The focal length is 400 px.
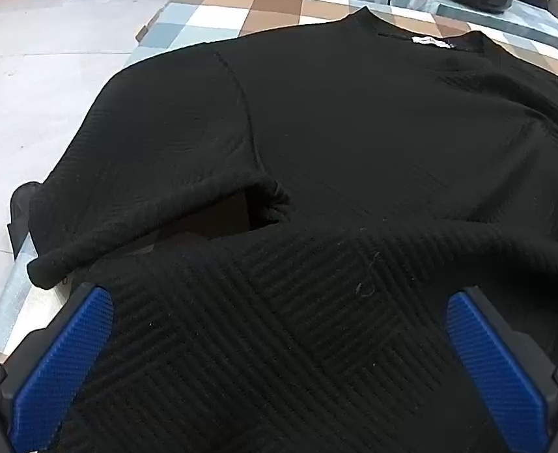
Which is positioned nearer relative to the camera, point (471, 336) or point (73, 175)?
point (471, 336)

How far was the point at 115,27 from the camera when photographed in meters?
1.50

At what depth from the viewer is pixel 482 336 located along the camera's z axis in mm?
94

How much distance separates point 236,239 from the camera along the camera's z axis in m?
0.20

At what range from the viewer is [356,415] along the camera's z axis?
0.630 ft

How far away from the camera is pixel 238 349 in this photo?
0.19 metres

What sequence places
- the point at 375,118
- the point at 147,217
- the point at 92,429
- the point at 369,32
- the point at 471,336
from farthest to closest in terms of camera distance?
1. the point at 369,32
2. the point at 375,118
3. the point at 147,217
4. the point at 92,429
5. the point at 471,336

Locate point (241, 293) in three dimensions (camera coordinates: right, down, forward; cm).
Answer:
(-1.8, 3.3, 19.5)

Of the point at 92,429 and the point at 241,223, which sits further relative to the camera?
the point at 241,223

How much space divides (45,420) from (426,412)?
0.622 ft

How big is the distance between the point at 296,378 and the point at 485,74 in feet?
1.40

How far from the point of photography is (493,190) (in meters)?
0.30

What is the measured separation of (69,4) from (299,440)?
2.20 metres

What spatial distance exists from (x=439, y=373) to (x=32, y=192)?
3.232 ft

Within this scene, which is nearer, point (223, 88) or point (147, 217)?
point (147, 217)

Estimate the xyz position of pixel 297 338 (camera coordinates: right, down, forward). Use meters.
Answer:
(0.009, 0.057, 0.198)

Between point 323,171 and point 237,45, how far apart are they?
20.9 cm

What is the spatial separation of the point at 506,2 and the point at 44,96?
1534 mm

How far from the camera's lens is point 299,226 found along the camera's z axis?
0.681 feet

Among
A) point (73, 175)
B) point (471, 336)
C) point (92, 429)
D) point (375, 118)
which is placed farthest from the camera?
point (375, 118)

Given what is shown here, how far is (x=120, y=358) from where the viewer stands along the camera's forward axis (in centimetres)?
17.8

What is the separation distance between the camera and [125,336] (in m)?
0.18

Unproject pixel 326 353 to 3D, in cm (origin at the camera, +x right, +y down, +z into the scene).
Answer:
(2.4, 6.6, 20.0)
